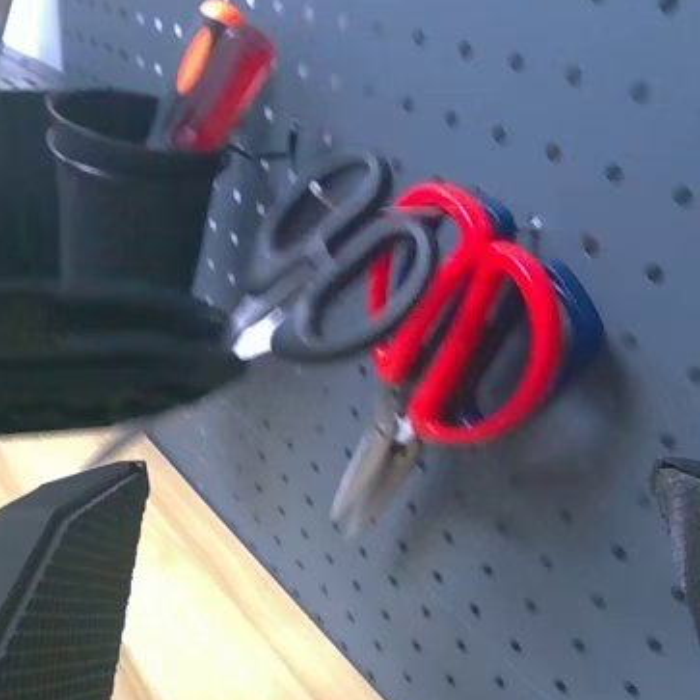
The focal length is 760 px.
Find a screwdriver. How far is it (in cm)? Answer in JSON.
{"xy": [226, 66], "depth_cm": 31.2}
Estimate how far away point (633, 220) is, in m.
0.226
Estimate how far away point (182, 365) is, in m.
0.209
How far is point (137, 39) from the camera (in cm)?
45.2
